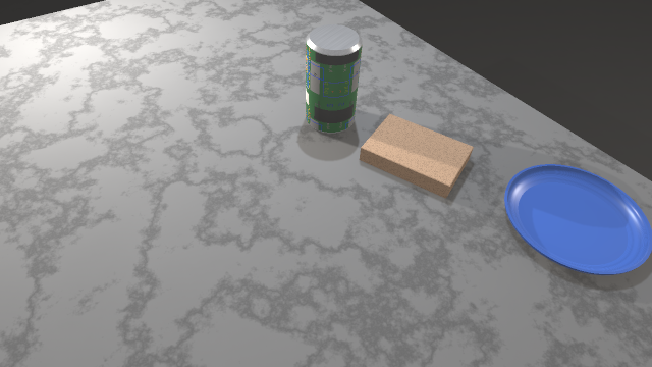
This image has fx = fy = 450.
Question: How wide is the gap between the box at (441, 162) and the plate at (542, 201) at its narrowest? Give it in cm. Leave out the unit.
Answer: 5

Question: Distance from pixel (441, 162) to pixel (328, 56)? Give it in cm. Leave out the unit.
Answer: 18

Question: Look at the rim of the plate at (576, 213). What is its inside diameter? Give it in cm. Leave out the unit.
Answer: 15

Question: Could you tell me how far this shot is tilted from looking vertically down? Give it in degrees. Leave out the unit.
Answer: 43

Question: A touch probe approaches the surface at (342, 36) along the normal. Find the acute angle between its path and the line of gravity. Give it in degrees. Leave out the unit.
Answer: 0

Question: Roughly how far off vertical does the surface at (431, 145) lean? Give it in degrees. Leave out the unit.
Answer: 90

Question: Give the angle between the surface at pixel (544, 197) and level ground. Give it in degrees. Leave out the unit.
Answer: 0

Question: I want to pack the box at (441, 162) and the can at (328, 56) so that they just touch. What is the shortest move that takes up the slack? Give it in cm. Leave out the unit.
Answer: 4

